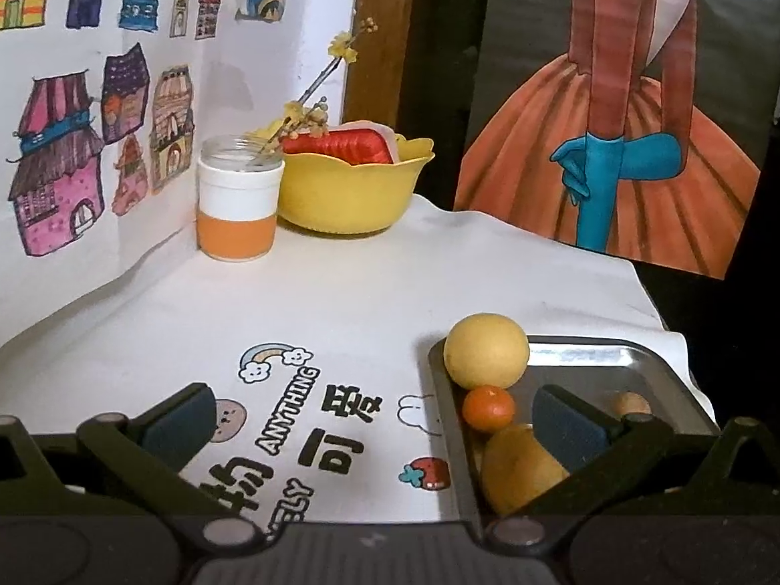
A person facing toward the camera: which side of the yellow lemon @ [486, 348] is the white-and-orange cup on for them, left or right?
right
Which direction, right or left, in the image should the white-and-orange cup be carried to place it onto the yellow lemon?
right
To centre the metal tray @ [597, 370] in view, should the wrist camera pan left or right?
right
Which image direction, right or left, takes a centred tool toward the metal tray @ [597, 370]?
right
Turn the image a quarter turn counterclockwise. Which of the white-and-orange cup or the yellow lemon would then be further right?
the yellow lemon
